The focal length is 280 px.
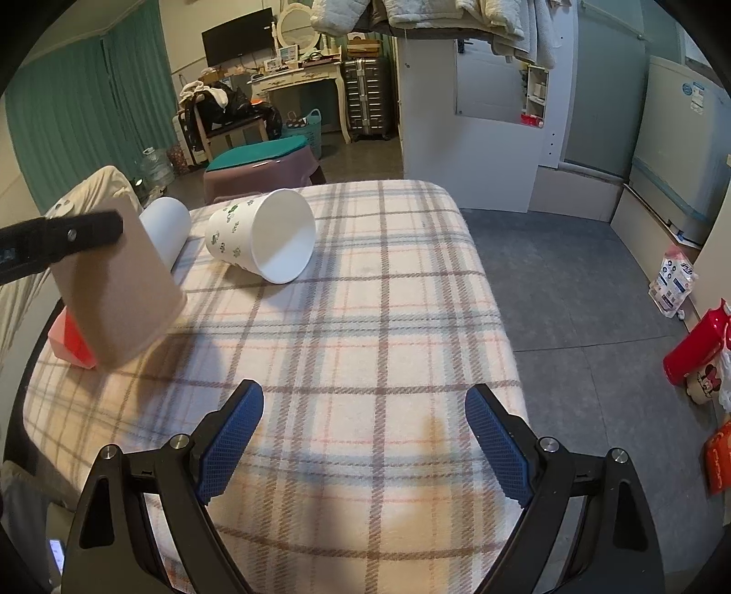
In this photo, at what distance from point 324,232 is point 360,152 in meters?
1.888

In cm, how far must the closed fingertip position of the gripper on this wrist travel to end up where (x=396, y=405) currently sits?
3.0

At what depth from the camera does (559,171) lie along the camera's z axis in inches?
37.97

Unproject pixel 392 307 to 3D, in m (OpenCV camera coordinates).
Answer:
(0.018, 0.001, 0.192)

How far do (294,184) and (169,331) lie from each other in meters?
0.561

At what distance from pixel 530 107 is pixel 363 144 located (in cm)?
140.2

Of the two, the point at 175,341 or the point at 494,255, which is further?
the point at 494,255

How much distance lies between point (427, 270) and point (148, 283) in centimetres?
19.4

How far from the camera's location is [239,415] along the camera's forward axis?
8.8 cm

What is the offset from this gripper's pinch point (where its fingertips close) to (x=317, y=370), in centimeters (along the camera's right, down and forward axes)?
(-3.0, 0.2, 3.7)

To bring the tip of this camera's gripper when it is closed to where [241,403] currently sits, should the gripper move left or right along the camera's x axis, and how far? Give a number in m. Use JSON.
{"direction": "left", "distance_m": 0.046}

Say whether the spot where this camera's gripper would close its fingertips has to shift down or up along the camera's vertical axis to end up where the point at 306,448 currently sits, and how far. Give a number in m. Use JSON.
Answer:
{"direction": "down", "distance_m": 0.040}

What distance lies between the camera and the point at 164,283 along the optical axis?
0.466 ft

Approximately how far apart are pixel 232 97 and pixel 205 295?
1.822m

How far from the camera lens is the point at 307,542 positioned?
10.0 cm

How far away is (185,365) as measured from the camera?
176 millimetres

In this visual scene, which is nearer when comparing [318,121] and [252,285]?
[252,285]

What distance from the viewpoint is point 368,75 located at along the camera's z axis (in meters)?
1.532

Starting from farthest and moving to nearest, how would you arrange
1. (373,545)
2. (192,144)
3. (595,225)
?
(192,144) → (595,225) → (373,545)

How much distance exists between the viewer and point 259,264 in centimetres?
18.9

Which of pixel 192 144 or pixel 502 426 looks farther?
pixel 192 144

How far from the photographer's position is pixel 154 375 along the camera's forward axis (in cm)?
17.1

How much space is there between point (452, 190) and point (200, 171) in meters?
2.358

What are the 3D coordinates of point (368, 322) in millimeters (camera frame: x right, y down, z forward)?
(2, 10, 186)

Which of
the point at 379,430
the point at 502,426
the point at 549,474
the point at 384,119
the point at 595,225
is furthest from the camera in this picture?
the point at 384,119

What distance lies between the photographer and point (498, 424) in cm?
8.0

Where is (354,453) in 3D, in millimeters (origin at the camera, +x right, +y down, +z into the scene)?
(-6, 76, 132)
